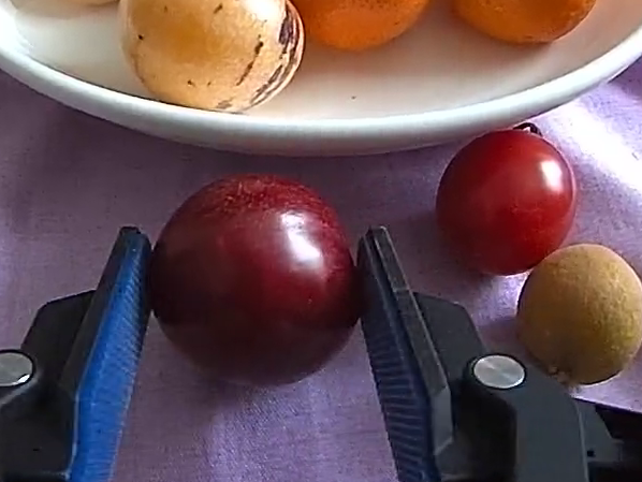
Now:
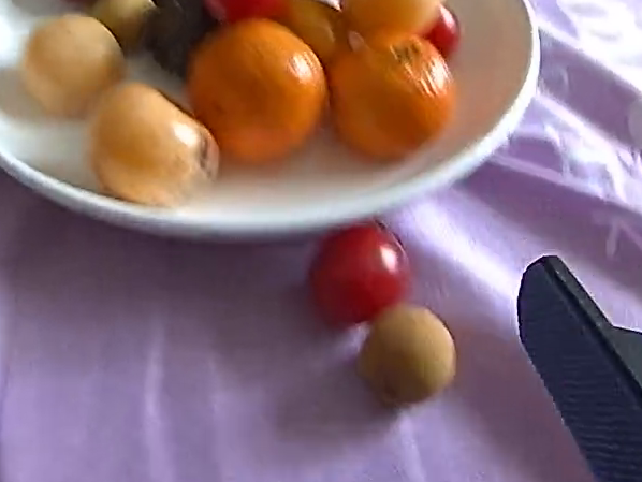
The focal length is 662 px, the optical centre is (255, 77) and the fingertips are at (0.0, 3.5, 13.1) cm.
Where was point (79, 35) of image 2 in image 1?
out of view
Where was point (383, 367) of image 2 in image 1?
[561, 327]
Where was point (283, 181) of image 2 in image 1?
[392, 75]
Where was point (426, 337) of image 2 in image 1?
[614, 284]
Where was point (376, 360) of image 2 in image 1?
[549, 317]
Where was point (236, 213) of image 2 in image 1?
[333, 115]
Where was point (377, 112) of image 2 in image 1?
out of view
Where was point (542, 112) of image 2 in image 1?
out of view
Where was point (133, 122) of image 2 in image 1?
out of view
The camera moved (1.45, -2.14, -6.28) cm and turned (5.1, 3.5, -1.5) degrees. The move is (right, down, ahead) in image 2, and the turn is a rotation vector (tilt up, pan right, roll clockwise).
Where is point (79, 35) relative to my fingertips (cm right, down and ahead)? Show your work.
Same point in image 1: out of view, so can't triangulate
Depth ≈ 25.9 cm
Right of the camera ≈ -7.1 cm
Down from the camera ≈ -1.7 cm
Offset = (right, down, depth) - fingertips = (-7.1, -1.7, 25.9) - (0.0, 3.5, 13.1) = (-7.1, -5.2, 12.8) cm
Would closing now pinch that exact spot? no
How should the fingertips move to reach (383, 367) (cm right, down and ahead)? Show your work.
Same point in image 1: (561, 327)
Lens distortion: too large to triangulate
Depth ≈ 17.4 cm
Right of the camera ≈ 3.7 cm
Down from the camera ≈ 8.3 cm
Offset = (right, down, depth) - fingertips = (3.7, 8.3, 17.4) - (0.0, 3.5, 13.1) = (3.7, 4.8, 4.3) cm
Would closing now pinch that exact spot? no
